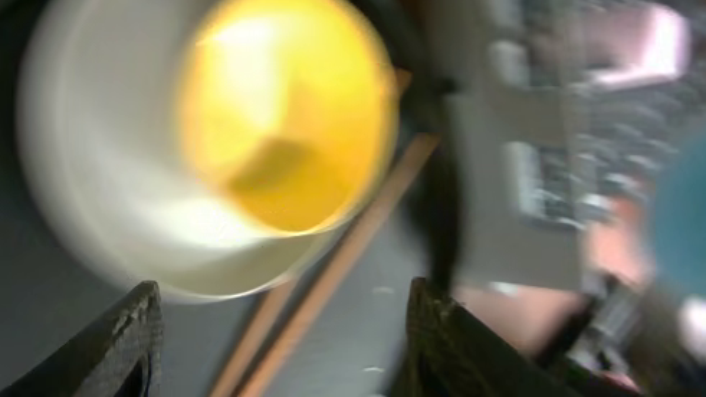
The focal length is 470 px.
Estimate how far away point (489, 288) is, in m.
0.379
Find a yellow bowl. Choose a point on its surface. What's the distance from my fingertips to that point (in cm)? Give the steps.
Where the fingertips would meet: pixel (283, 304), depth ~ 9.5 cm
Yellow bowl: pixel (285, 102), depth ~ 27.5 cm
Forward = object depth - fingertip depth = 27.5 - 9.5 = 18.0 cm
Right of the fingertips ~ -0.1 cm
Down from the fingertips ~ -5.5 cm
Straight-line distance = sqrt(forward**2 + right**2 + down**2) = sqrt(18.0**2 + (-0.1)**2 + (-5.5)**2) = 18.8 cm
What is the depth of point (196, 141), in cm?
24.1
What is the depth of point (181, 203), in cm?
24.4
